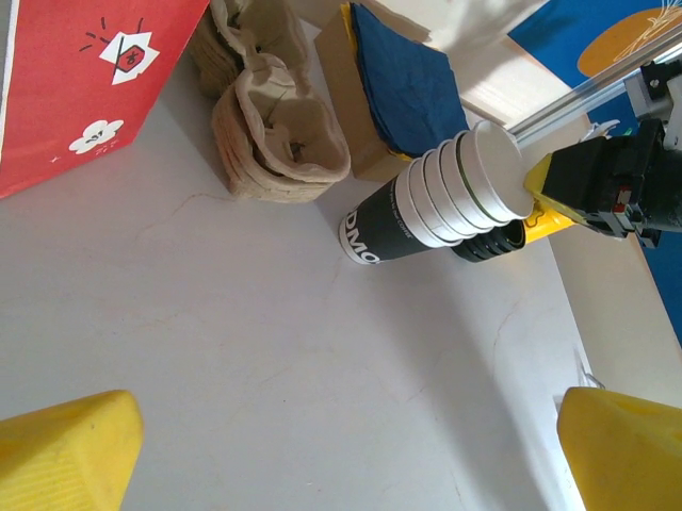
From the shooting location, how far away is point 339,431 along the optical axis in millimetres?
366

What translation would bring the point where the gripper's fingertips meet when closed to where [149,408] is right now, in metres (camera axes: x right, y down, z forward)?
(-0.131, 0.068, 0.186)

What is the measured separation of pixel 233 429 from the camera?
310 mm

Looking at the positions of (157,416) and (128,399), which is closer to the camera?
(128,399)

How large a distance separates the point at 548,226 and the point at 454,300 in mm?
191

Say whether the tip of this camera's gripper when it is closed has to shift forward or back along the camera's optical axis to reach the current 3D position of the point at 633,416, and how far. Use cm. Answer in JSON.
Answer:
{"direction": "back", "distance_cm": 1.9}

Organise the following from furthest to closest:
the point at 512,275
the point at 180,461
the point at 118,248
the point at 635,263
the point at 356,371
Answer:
1. the point at 635,263
2. the point at 512,275
3. the point at 356,371
4. the point at 118,248
5. the point at 180,461

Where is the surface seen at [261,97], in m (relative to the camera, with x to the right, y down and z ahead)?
(-0.067, -0.133, 0.352)

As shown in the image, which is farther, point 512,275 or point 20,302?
point 512,275

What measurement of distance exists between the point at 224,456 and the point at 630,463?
285mm

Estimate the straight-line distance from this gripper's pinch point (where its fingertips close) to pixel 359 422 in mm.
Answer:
313

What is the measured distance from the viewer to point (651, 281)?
2.382 ft

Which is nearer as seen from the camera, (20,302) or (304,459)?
(20,302)

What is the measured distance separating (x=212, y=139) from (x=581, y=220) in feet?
1.065

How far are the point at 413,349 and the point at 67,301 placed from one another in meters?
0.329

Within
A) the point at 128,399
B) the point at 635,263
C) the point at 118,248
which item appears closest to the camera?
the point at 128,399

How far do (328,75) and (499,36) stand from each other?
33.3 cm

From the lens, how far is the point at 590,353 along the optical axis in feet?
2.571

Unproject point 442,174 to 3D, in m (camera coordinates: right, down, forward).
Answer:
(0.082, -0.066, 0.341)

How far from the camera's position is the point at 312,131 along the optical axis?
0.384m

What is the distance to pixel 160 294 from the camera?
0.310 metres

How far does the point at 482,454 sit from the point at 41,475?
0.497m

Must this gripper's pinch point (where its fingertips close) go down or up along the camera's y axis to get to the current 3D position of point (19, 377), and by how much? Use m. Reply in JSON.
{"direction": "down", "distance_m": 0.037}

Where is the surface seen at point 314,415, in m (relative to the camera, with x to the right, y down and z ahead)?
(-0.023, 0.137, 0.357)

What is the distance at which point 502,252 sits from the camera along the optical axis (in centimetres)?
54.3

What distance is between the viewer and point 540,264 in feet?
2.456

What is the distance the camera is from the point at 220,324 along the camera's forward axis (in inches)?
13.05
